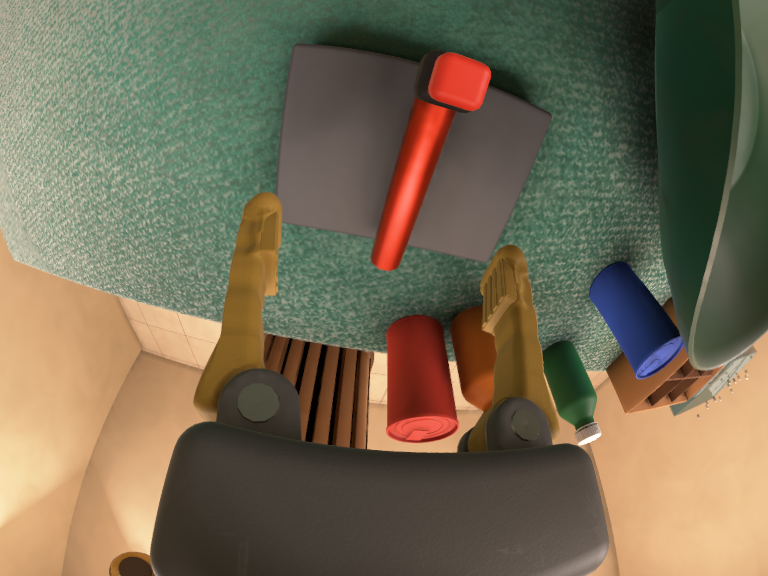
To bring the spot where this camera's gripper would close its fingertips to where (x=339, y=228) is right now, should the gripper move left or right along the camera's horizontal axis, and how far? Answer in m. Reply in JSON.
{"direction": "left", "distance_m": 0.033}

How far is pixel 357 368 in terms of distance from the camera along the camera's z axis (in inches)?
22.60

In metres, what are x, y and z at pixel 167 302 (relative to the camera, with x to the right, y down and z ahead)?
(-0.260, 0.017, 0.282)

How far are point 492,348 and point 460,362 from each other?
0.033 metres

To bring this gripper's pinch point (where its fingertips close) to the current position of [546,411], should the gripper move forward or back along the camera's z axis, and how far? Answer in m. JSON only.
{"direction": "back", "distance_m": 0.064}

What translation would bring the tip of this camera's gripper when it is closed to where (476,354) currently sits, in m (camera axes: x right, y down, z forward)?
(0.076, 0.079, 0.102)

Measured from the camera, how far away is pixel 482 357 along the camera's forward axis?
231 mm

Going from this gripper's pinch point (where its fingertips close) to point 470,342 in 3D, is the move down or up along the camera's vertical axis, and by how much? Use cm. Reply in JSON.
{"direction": "down", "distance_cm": 7.1}

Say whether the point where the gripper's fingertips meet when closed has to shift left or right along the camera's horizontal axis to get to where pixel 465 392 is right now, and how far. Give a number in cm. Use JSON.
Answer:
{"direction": "right", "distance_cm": 6.7}

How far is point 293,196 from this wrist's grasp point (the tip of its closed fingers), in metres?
0.084

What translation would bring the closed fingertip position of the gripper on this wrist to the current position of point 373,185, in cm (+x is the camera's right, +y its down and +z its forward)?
(-0.9, -4.2, 3.9)

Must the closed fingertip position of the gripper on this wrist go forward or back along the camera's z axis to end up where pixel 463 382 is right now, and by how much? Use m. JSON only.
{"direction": "forward", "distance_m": 0.101}

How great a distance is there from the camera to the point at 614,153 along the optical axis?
0.170 m

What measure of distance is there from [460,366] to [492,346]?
35 millimetres

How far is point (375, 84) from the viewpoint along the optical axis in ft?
0.436

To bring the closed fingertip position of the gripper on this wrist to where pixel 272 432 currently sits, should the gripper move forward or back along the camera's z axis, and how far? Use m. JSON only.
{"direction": "back", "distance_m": 0.084}

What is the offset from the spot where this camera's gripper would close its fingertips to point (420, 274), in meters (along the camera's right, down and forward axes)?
(0.029, 0.010, 0.121)

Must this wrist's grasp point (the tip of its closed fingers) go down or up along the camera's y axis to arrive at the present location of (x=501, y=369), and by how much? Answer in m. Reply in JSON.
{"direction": "down", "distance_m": 0.050}

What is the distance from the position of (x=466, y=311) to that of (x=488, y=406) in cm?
9.6

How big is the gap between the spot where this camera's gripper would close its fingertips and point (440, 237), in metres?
0.073
